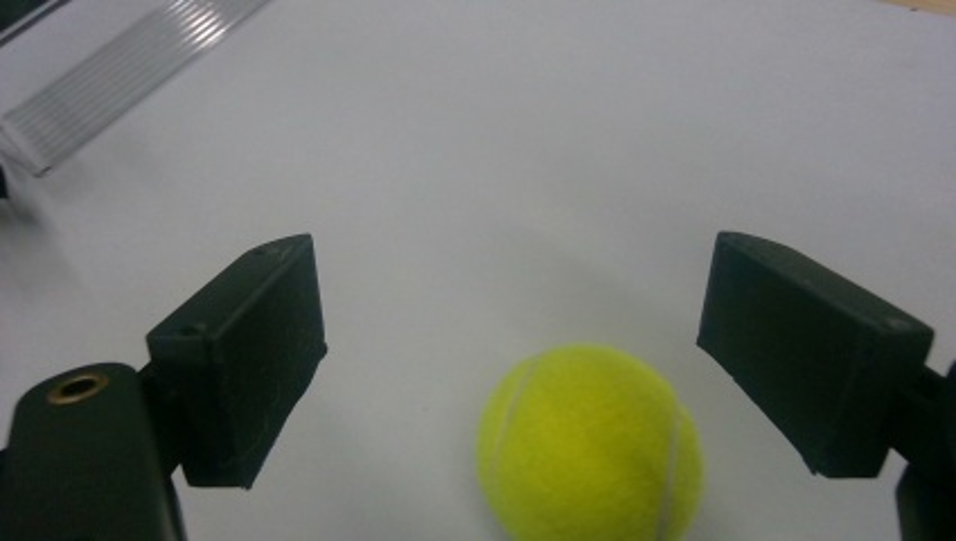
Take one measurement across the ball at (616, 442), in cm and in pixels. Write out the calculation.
True span: about 6.4 cm
Edge pixels: (479, 442), (697, 442)
Span in pixels = 697 - 479 = 218 px
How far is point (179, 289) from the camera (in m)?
0.26
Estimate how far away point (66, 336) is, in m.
0.26
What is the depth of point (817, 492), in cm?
16.1
